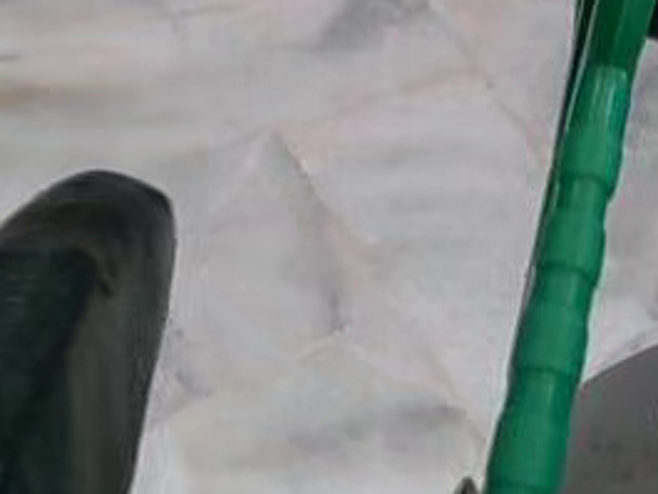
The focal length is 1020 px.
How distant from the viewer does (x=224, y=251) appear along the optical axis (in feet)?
3.321

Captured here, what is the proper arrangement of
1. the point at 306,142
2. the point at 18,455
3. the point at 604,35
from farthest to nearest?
the point at 306,142
the point at 604,35
the point at 18,455

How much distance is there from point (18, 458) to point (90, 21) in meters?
1.140

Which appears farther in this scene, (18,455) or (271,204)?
(271,204)

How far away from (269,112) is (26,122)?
0.257 meters

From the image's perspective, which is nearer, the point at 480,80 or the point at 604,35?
the point at 604,35

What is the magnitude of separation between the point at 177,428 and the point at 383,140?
0.398m

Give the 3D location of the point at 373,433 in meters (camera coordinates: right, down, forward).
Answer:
(0.042, 0.169, 0.939)

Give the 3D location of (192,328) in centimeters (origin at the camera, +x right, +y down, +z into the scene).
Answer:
(-12.7, 7.6, 96.5)

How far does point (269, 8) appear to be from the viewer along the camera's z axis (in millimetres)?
1197

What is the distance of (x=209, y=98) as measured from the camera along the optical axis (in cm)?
111.1

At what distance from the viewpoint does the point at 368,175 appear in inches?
42.97

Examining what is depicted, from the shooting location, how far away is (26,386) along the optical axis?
0.065 metres

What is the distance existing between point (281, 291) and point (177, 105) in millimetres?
250

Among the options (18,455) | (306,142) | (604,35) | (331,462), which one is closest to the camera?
(18,455)

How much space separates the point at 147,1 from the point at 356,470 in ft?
1.962

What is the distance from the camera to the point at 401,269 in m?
1.036

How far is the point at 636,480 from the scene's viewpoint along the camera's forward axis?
345 millimetres

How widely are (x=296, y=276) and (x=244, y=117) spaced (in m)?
0.203

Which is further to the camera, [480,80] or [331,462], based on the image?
[480,80]

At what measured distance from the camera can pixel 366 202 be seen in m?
1.073

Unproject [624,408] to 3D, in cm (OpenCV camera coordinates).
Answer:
(10.5, 5.7, 35.8)

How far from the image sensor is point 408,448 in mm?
937
